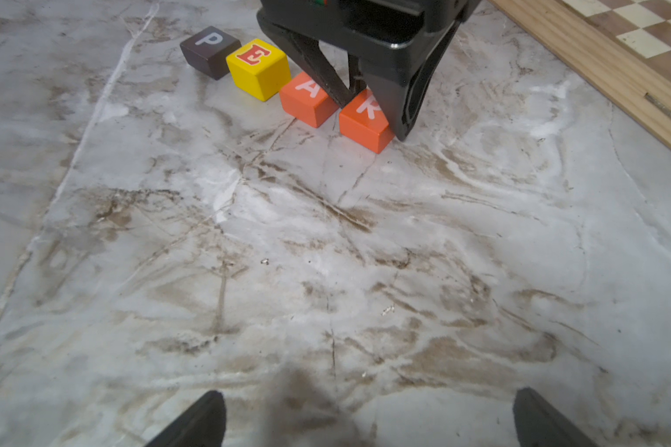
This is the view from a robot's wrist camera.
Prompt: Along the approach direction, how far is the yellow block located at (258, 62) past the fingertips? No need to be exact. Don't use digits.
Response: sixteen centimetres

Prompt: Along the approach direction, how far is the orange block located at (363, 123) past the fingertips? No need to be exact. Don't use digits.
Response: twelve centimetres

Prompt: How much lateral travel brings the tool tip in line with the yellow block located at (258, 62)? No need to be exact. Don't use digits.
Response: seven centimetres left

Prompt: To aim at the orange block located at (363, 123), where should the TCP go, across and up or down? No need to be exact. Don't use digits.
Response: one centimetre left and seven centimetres up

